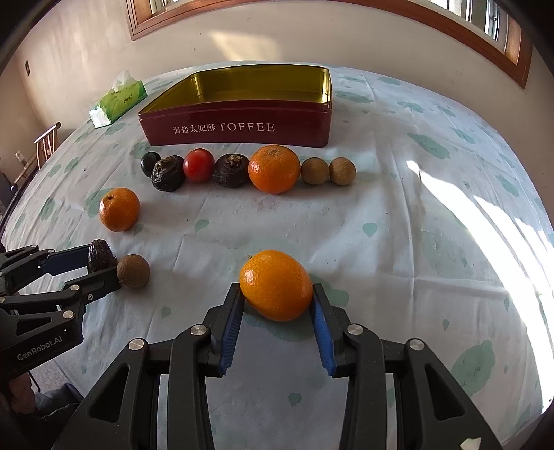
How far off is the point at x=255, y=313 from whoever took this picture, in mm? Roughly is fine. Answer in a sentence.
Measured from the camera, the point at x=255, y=313 is 123 millimeters away.
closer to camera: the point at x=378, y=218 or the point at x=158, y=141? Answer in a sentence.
Of the point at x=378, y=218 and the point at x=158, y=141, the one in front from the camera's view is the point at x=378, y=218.
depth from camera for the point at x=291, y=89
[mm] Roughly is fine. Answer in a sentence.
The point at x=291, y=89 has a depth from the camera of 299 millimeters.
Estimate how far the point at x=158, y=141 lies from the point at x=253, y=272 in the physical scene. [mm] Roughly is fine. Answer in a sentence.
The vector from the point at x=253, y=272 to the point at x=158, y=141 has a length of 234 millimeters.
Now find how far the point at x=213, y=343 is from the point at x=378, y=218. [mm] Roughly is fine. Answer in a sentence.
The vector from the point at x=378, y=218 to the point at x=213, y=343 has a length of 143 millimeters.
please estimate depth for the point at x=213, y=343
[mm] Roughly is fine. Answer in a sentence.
The distance between the lens and the point at x=213, y=343 is 68 millimeters.
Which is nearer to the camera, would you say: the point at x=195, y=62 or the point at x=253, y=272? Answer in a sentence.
Of the point at x=253, y=272 and the point at x=195, y=62, the one nearer the lens is the point at x=253, y=272.
